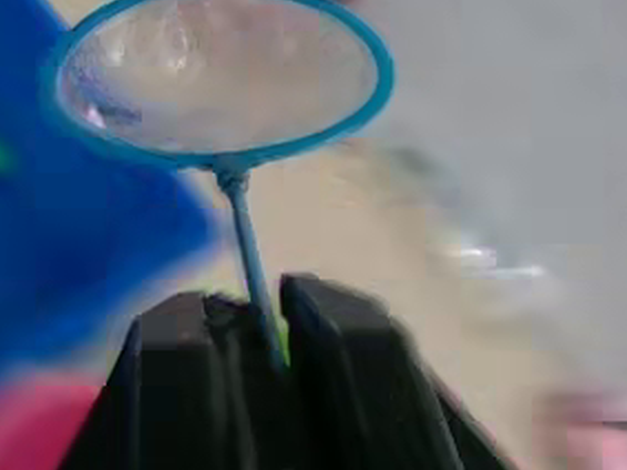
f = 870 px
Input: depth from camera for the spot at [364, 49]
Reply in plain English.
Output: It's about 0.205 metres away.
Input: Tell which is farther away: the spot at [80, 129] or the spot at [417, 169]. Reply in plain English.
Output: The more distant is the spot at [417, 169].
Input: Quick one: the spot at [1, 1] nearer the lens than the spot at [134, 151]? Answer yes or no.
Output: No.
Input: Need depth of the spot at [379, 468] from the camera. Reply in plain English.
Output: 0.064 metres, roughly.
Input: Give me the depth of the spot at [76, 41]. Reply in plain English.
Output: 0.192 metres, roughly.
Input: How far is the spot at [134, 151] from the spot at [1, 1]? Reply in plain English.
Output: approx 0.177 metres
